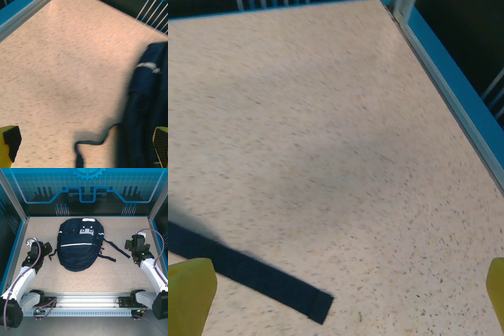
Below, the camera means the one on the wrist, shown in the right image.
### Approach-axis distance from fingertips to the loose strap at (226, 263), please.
Approx. 12.0 centimeters.

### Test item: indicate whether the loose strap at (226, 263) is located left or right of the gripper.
That's left.

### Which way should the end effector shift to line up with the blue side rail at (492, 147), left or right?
My answer: right.

